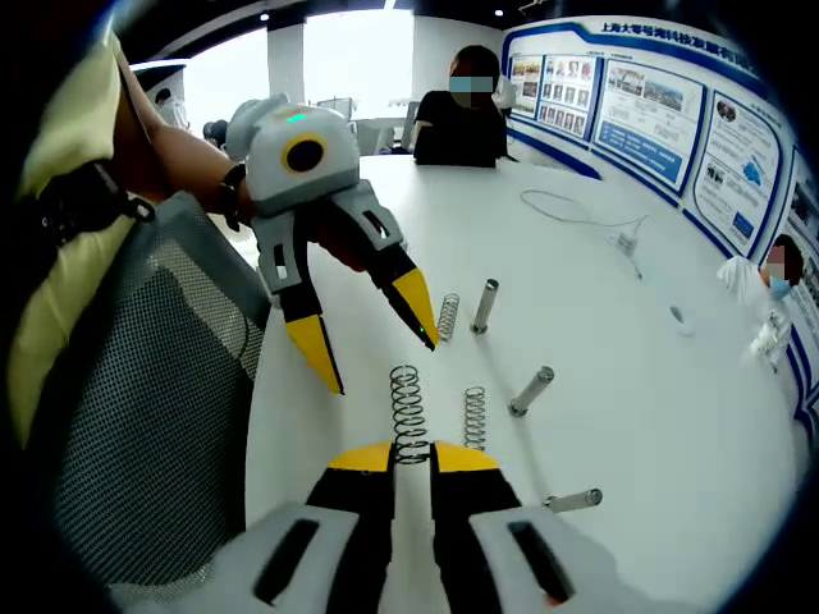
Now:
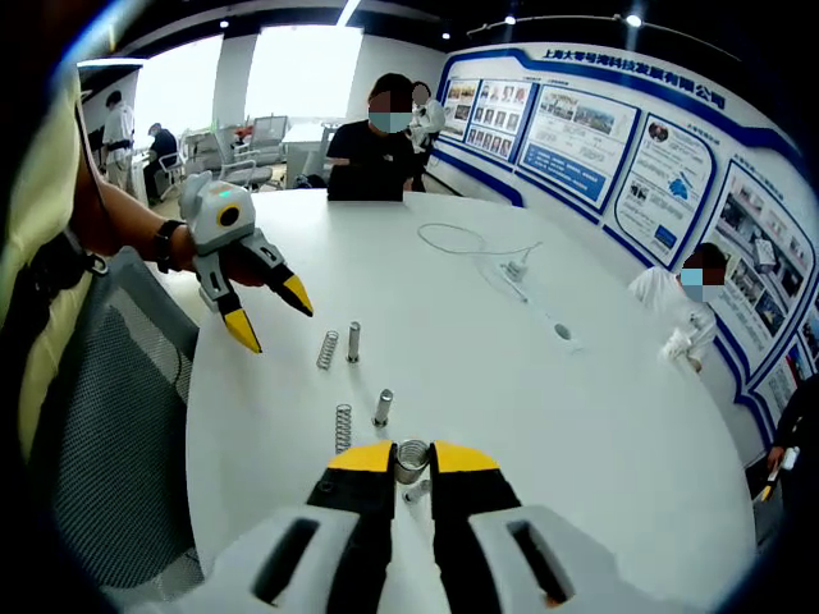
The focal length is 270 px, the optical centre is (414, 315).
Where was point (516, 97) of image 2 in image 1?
[582, 73]
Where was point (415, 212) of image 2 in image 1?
[512, 179]
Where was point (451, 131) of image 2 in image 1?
[521, 108]
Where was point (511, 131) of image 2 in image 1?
[582, 107]
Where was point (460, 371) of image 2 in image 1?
[596, 349]
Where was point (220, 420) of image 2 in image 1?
[299, 406]
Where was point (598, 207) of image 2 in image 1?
[677, 189]
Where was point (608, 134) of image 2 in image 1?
[679, 112]
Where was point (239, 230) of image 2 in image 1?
moved
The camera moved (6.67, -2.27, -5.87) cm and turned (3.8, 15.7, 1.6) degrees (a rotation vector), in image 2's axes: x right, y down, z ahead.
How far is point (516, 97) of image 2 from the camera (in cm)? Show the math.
Same point in image 1: (582, 73)
Lens distortion: too large to triangulate
Estimated depth ≈ 216.5 cm
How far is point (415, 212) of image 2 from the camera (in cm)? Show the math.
Same point in image 1: (512, 179)
Lens distortion: too large to triangulate
Estimated depth ≈ 72.4 cm
